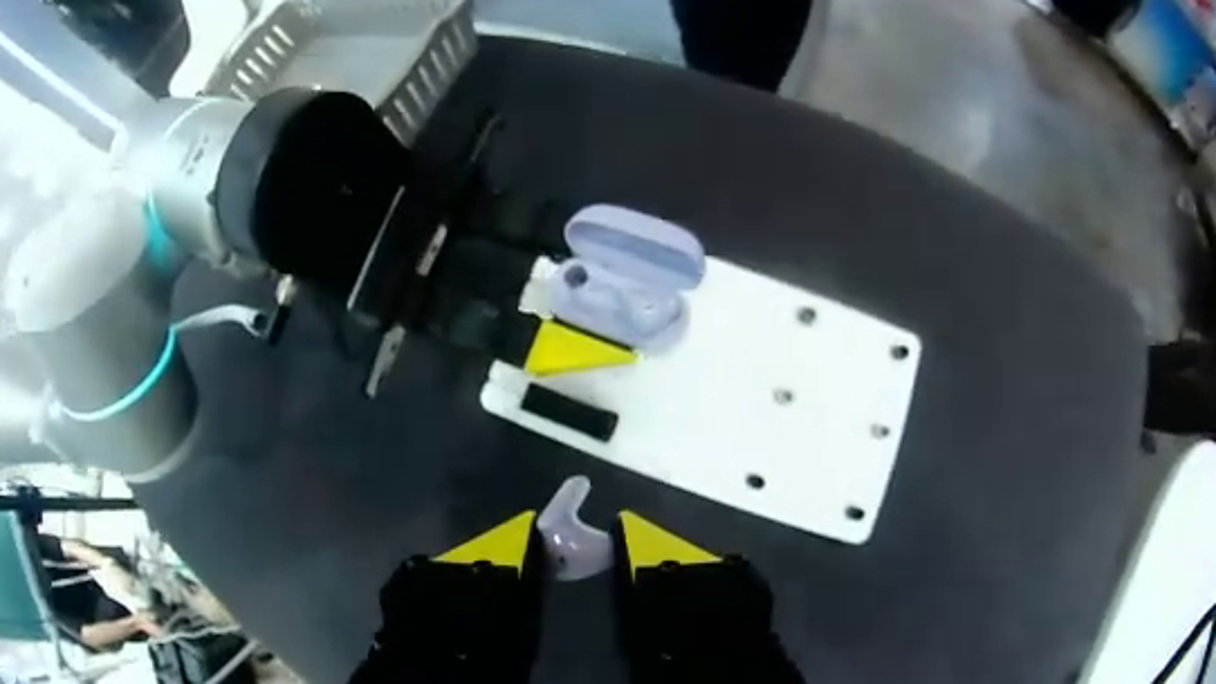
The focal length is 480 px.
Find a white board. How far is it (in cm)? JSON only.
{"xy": [772, 413], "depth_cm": 30.3}
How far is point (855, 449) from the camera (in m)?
0.289
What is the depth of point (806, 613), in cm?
27.6
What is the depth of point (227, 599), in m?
0.327
